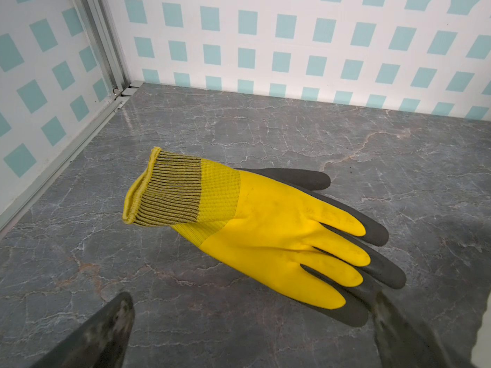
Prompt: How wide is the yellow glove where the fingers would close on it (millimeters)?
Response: 79 millimetres, roughly.

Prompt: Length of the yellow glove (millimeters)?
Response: Best guess, 187 millimetres.

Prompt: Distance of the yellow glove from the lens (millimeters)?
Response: 201 millimetres from the camera.

